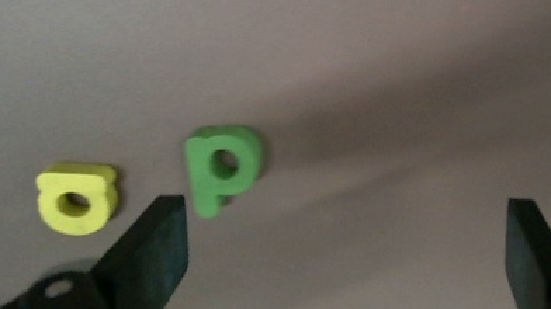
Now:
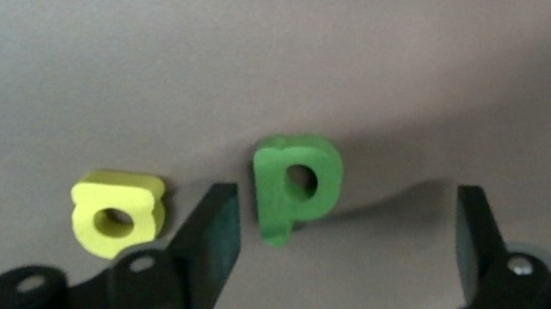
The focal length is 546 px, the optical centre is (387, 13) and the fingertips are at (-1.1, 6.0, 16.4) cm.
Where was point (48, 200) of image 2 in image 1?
[17, 188]
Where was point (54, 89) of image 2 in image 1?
[18, 97]
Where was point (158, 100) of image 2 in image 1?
[107, 102]
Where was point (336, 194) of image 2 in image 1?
[255, 172]
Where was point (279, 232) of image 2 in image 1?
[208, 206]
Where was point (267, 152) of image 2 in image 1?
[196, 140]
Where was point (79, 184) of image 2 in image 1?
[43, 174]
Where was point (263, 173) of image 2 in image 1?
[192, 158]
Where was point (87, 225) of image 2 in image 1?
[51, 207]
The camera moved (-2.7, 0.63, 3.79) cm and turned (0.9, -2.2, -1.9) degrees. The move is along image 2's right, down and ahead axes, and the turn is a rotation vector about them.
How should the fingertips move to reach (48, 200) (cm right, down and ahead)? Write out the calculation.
Match in image 1: (17, 188)
Lens distortion: small
With the camera's turn undone = (17, 188) rotated by (-0.9, 2.2, 1.9) degrees = (40, 181)
Parallax in y = 181 - 200 = -19 px
Pixels from centre = 181 - 13 = 168 px
Depth = (focal length * move down - pixels from centre * move ahead) / parallax = (546 * 0.63 - 168 * 3.79) / (-19) = (343.98 - 636.72) / (-19) = -292.74 / (-19) = 15.4 cm
Right of the camera = (x - centre x) * depth / focal length = (48 - 387) * 15.4 / 546 = -9.6 cm
Down from the camera = (y - centre y) * depth / focal length = (200 - 13) * 15.4 / 546 = 5.3 cm
Offset = (right, down, depth) - fingertips = (-9.6, 5.3, 15.4) - (-1.1, 6.0, 16.4) = (-8.5, -0.7, -1.0) cm
If I closed now, would that point be between the fingertips? no
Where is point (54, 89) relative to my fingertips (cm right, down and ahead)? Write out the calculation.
Match in image 1: (18, 97)
Lens distortion: small, but the point shifts too little to triangulate reliably
Depth by eye: about 15.5 cm
Right of the camera: about -9.6 cm
Down from the camera: about 2.2 cm
Offset = (right, down, depth) - fingertips = (-9.6, 2.2, 15.5) - (-1.1, 6.0, 16.4) = (-8.5, -3.8, -0.9) cm
If I closed now, would that point be between the fingertips? no
